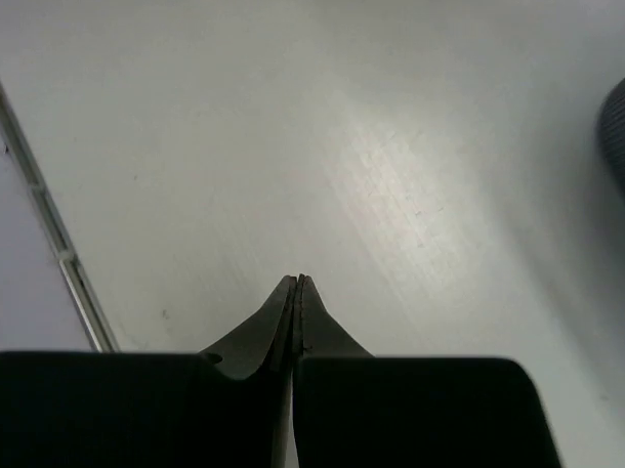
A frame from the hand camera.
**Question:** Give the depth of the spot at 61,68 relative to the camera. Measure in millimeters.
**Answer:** 329 mm

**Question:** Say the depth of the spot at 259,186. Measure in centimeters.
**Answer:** 31 cm

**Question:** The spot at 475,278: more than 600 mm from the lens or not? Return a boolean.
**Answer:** false

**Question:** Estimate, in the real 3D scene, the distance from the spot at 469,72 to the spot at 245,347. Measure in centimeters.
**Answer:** 30 cm

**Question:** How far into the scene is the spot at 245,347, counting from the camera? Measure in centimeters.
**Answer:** 8 cm

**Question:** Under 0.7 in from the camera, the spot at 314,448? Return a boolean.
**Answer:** false

